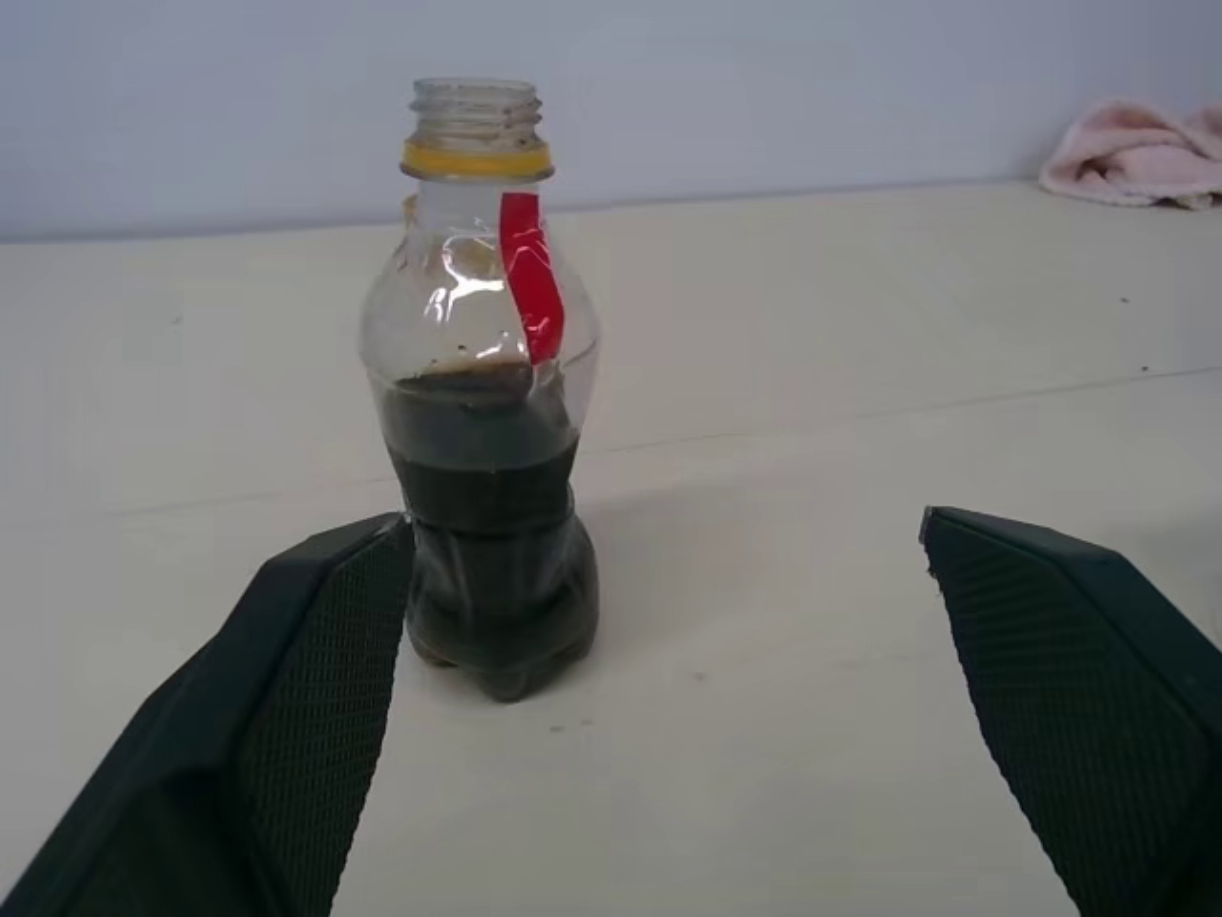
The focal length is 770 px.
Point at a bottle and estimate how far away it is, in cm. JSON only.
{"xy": [478, 319], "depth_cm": 15.6}
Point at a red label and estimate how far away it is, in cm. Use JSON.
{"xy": [524, 237], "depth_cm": 15.6}
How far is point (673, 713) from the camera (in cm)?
21.2
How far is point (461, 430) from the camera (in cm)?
16.1
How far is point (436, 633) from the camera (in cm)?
19.8
